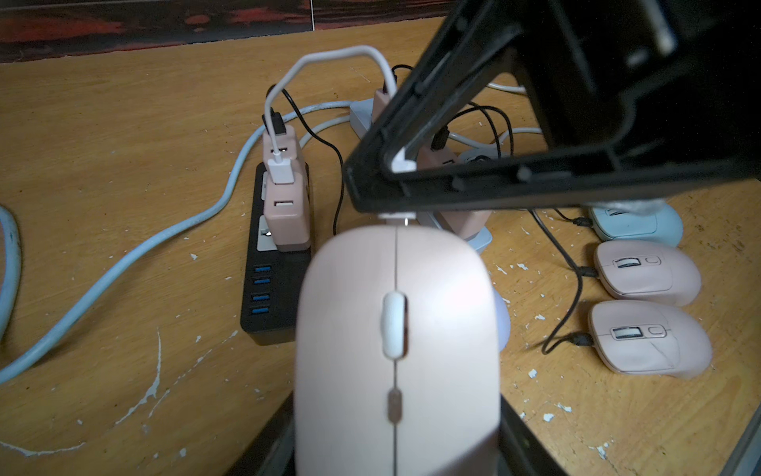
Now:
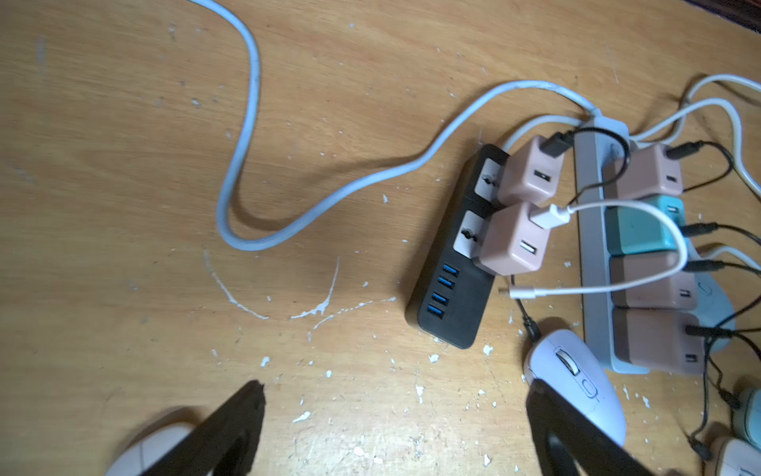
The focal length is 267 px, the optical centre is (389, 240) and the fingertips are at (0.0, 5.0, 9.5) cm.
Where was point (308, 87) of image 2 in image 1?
[79, 214]
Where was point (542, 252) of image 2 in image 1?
[300, 200]
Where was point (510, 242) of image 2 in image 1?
[264, 209]
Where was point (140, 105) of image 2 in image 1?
out of view
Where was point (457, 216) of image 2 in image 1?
[252, 225]
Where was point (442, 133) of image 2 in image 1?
[228, 180]
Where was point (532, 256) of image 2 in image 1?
[292, 207]
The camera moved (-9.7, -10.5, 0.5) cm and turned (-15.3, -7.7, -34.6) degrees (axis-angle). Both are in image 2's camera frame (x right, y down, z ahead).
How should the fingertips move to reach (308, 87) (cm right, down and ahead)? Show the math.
Match in image 1: (79, 214)
Lens distortion: small
Corrected for the turn = (79, 214) rotated by (15.3, 7.7, 34.6) degrees = (201, -19)
Disparity in x = 201 - 308 = -107 px
Pixels from centre = 201 - 389 = -188 px
Depth = (focal length · move right - pixels from centre · move ahead) / disparity = (267 · (-9.7) - (-188) · 0.5) / (-107) = (-2589.9 - (-94)) / (-107) = -2495.9 / (-107) = 23.3 cm
Right of the camera ≈ -7.1 cm
Down from the camera ≈ -12.5 cm
From the fingertips = (right, down, depth) - fingertips = (-7.1, -12.5, 23.3) - (0.0, 5.0, 9.5) = (-7.1, -17.5, 13.8) cm
Between the fingers? no
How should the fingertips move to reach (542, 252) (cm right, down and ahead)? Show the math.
Match in image 1: (300, 200)
Lens distortion: small
Corrected for the turn = (300, 200) rotated by (15.3, 7.7, 34.6) degrees = (392, 91)
Disparity in y = 91 - 252 = -161 px
Pixels from centre = 91 - 240 = -149 px
Depth = (focal length · move down - pixels from centre · move ahead) / disparity = (267 · (-10.5) - (-149) · 0.5) / (-161) = (-2803.5 - (-74.5)) / (-161) = -2729 / (-161) = 17.0 cm
Right of the camera = (x - centre x) · depth / focal length = (542 - 389) · 17.0 / 267 = 9.7 cm
Down from the camera = (y - centre y) · depth / focal length = (252 - 240) · 17.0 / 267 = 0.8 cm
From the fingertips = (right, down, depth) - fingertips = (9.7, 0.8, 17.0) - (0.0, 5.0, 9.5) = (9.7, -4.2, 7.5) cm
Between the fingers? no
